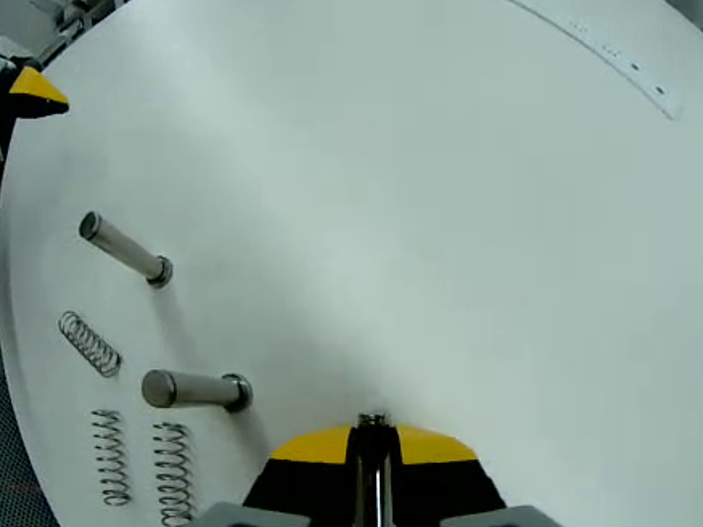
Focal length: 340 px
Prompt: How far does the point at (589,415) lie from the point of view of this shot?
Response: around 118 millimetres

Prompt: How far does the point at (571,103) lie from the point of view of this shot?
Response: around 185 millimetres

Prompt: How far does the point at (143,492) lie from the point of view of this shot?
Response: around 122 millimetres

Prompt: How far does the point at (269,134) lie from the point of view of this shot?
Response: around 191 millimetres

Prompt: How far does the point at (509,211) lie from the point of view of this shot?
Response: around 158 millimetres

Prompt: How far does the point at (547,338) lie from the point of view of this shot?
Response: around 134 millimetres

